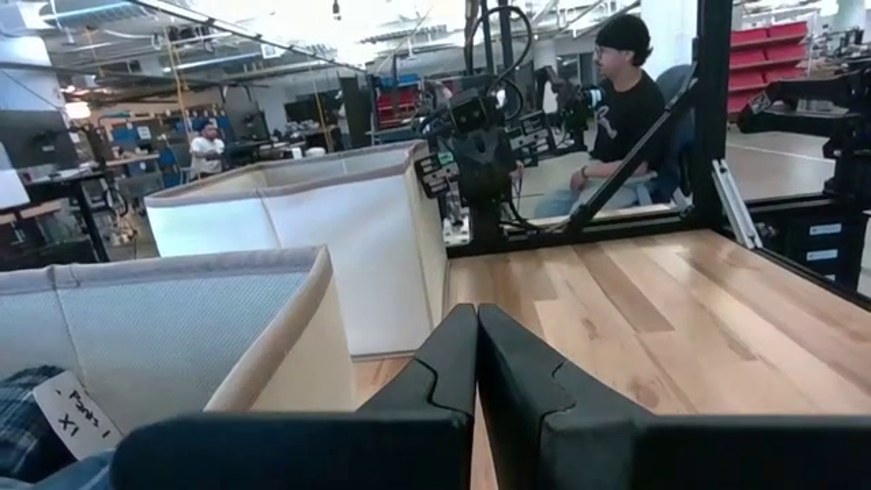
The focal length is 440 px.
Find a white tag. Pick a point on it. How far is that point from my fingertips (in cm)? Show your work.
Where the fingertips would meet: pixel (479, 326), depth ≈ 11.0 cm
White tag: pixel (89, 434), depth ≈ 19.7 cm
Forward = object depth − fingertip depth = 19.7 − 11.0 = 8.7 cm
Right of the fingertips ≈ -16.8 cm
Down from the fingertips ≈ 6.5 cm
Distance = √(forward² + right² + down²) = √(8.7² + (-16.8)² + 6.5²) = 20.0 cm
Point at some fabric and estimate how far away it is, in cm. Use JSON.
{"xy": [34, 453], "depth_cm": 17.7}
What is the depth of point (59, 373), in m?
0.209
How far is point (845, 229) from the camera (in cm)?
70.0
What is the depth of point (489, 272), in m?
0.682
